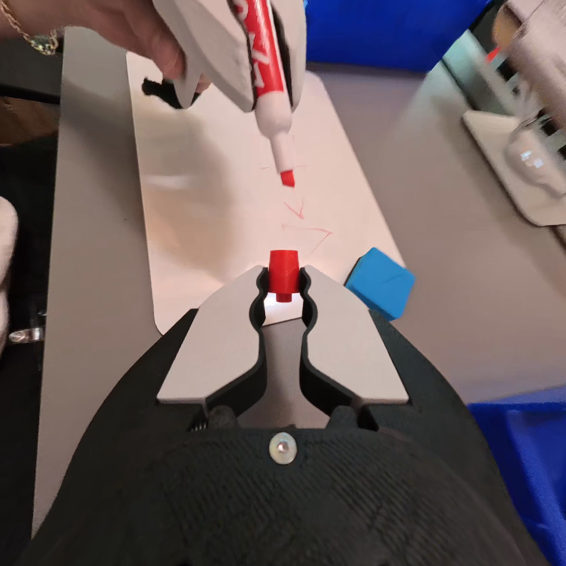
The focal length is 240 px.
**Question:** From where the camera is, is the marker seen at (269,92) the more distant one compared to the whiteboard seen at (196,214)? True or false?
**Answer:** False

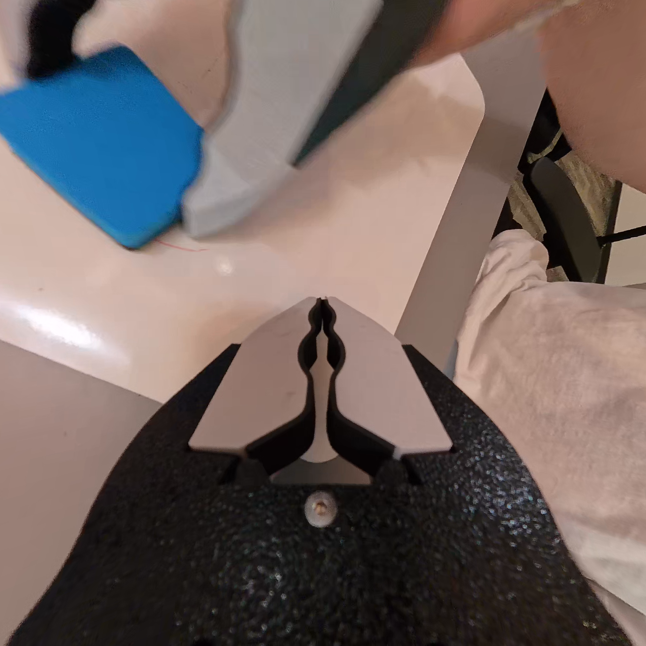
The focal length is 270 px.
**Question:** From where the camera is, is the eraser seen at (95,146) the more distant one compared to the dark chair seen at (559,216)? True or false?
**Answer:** False

